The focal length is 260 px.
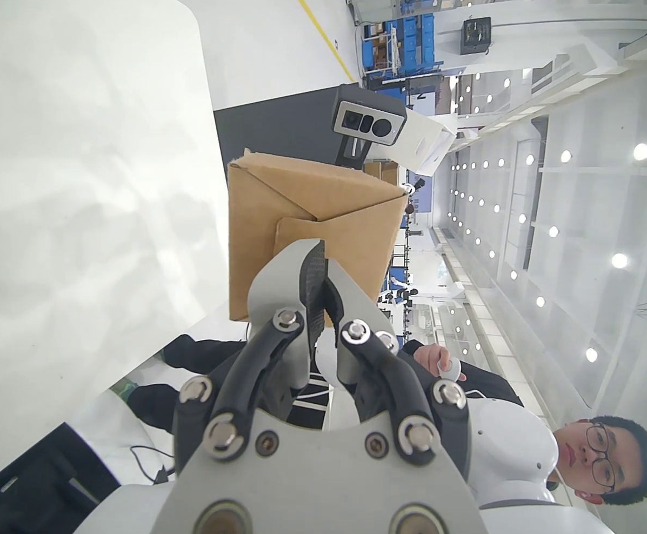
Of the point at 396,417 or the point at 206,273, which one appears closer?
the point at 396,417

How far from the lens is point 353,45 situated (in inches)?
183.35

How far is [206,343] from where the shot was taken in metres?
1.149

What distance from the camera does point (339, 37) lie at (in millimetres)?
3801

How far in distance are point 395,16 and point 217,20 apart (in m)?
4.777

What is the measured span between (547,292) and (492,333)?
57.66 inches

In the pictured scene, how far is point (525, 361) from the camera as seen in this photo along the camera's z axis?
192.70 inches

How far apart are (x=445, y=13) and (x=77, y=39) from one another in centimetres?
677.8

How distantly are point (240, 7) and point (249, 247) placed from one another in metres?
2.323

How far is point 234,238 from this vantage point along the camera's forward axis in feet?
0.410

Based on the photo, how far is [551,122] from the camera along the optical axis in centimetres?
465.0

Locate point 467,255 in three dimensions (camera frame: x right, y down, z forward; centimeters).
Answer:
(390.5, -31.5, 695.0)

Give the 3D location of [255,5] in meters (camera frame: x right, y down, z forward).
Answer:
(-0.501, -1.934, 1.762)

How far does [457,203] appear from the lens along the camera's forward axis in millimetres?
7113

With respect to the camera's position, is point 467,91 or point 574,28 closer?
point 574,28

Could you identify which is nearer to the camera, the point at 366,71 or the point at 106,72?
the point at 106,72

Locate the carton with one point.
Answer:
[309, 196]

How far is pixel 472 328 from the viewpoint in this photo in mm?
5957
